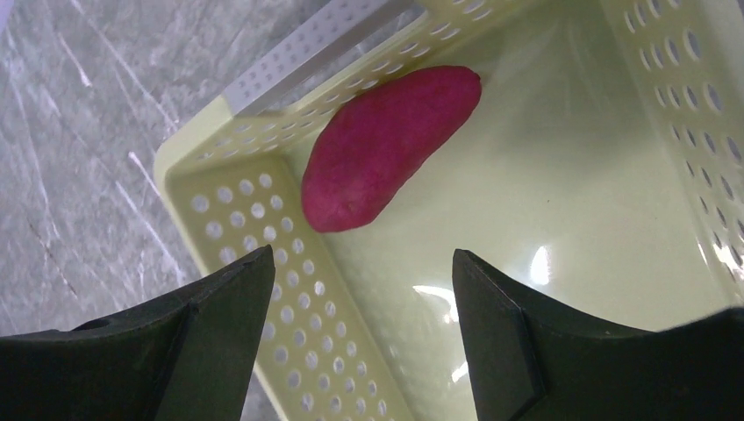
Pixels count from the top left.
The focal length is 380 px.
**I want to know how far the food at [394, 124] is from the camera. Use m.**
0.167 m

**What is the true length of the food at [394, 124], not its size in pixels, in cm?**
10.0 cm

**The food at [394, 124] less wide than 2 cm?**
No

